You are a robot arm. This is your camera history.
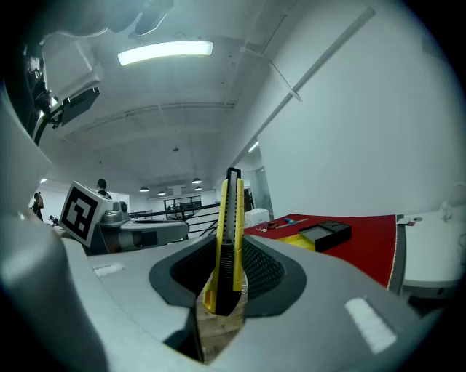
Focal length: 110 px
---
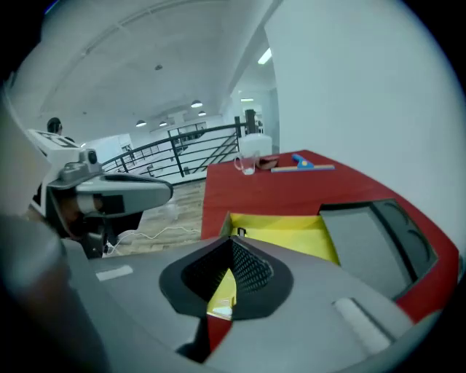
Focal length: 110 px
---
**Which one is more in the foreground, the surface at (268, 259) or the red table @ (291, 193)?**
surface at (268, 259)

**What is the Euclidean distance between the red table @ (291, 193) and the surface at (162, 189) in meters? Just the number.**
0.4

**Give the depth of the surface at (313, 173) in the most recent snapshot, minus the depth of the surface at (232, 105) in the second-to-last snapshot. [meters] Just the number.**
-2.4

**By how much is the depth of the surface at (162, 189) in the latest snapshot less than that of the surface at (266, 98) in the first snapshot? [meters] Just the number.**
1.4

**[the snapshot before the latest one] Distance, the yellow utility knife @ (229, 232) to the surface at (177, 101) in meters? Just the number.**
3.4

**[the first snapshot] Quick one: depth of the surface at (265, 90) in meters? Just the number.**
1.5

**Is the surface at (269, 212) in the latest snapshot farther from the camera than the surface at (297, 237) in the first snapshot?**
No

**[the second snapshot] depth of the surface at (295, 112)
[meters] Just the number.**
0.8

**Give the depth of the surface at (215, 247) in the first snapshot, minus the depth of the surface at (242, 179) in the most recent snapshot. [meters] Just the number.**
-0.4

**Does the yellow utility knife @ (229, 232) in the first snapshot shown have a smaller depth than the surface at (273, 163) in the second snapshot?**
Yes

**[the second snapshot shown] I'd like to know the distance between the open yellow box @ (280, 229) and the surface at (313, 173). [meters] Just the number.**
0.4

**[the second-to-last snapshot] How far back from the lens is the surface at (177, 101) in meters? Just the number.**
2.3

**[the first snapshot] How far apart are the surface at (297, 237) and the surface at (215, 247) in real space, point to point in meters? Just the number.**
0.8

